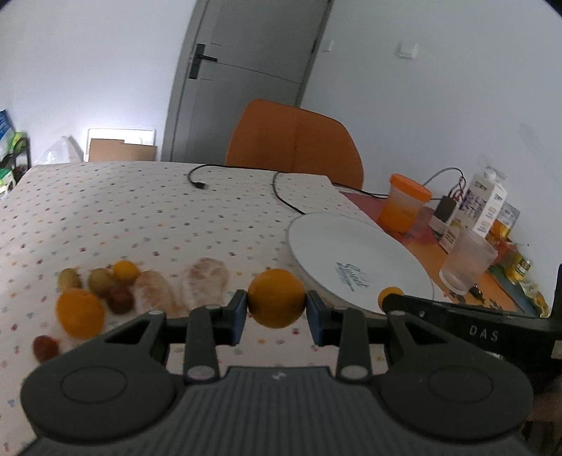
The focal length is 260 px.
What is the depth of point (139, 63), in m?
1.13
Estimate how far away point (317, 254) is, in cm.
33.9
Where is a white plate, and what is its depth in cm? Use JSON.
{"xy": [355, 260], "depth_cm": 35.9}
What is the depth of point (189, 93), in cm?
136.3
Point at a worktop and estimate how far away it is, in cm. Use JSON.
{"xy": [141, 210], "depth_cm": 32.1}
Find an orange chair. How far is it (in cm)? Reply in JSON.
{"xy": [295, 140], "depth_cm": 79.5}
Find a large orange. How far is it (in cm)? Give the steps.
Pixel: (276, 298)
Edges: (274, 328), (277, 268)
Size in the image = sqrt((277 - 274)**2 + (328 - 268)**2) = 60 px
Physical size ~ 3.4 cm
Distance from the camera = focal length * physical size / size in the image = 260 * 3.4 / 60 = 14.7 cm
